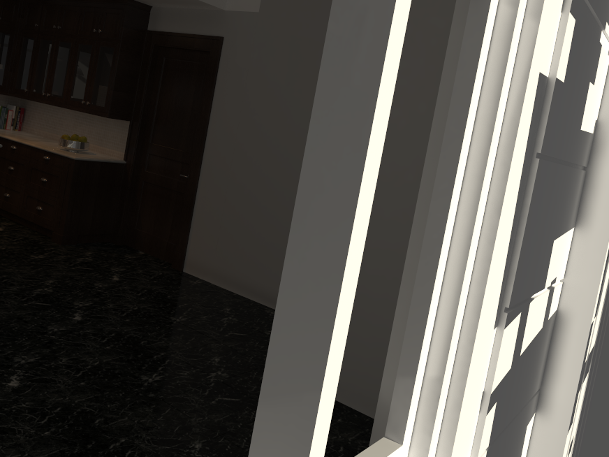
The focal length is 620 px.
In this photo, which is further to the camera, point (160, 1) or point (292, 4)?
point (160, 1)

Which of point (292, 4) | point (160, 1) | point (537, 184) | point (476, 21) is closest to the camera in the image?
point (476, 21)

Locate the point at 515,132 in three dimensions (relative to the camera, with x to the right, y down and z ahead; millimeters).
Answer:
(645, -292, 1848)

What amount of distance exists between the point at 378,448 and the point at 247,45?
450cm

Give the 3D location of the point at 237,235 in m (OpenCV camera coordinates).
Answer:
(-0.62, 0.06, 5.77)

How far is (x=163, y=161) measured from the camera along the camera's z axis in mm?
6486

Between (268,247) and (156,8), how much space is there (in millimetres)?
2924

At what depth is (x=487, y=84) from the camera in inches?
71.8

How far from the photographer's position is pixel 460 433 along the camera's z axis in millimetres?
2041

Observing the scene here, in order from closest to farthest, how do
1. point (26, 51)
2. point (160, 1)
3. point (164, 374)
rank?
point (164, 374) → point (160, 1) → point (26, 51)

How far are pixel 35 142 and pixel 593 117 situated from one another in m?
5.93

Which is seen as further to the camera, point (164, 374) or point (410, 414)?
point (164, 374)

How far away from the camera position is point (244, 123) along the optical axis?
5.70 m

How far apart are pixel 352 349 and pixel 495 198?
2.14 m

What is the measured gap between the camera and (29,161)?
6708 mm

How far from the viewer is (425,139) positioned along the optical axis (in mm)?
3512

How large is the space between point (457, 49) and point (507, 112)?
27 cm

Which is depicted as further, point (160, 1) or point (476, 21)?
point (160, 1)

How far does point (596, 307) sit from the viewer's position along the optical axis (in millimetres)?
2905

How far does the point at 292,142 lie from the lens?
537 cm

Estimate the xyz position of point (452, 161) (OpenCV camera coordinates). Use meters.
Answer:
(0.45, -0.20, 1.83)

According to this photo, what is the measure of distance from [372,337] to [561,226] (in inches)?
58.9

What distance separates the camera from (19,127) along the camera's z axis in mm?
7840
